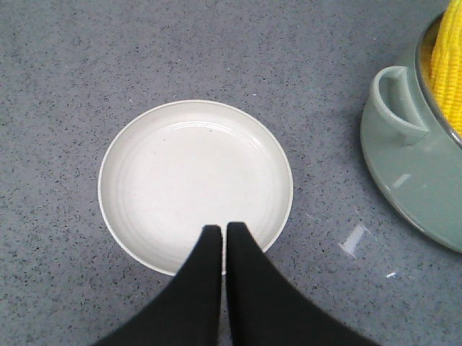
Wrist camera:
Could you say whether the white plate at pixel (x=195, y=184) or the corn at pixel (x=449, y=65) is closer to the end effector tips?
Answer: The white plate is closer.
